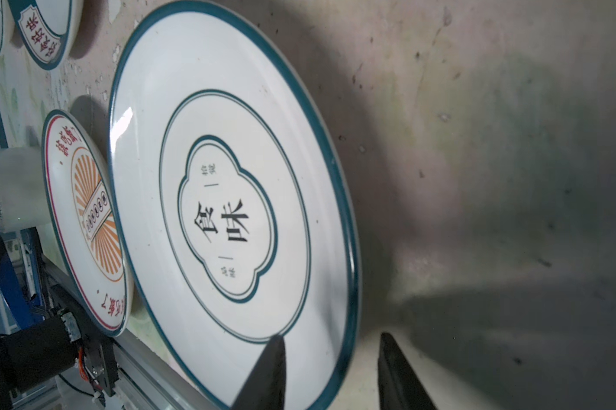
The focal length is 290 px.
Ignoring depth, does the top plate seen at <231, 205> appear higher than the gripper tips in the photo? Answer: yes
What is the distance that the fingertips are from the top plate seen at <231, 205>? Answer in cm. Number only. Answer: 7.3
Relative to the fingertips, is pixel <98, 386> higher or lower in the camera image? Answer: lower
